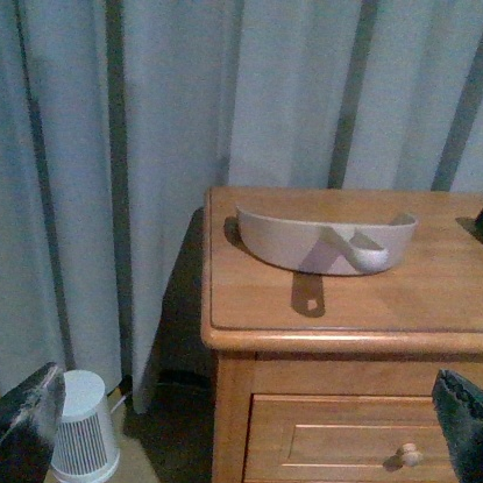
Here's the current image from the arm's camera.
Q1. Side of the cream dustpan at 312,247 with respect to the end effector: left or right?
A1. right

Q2. Depth to the cream dustpan at 312,247, please. (Unit: centimeters)
A2. 52.1 cm

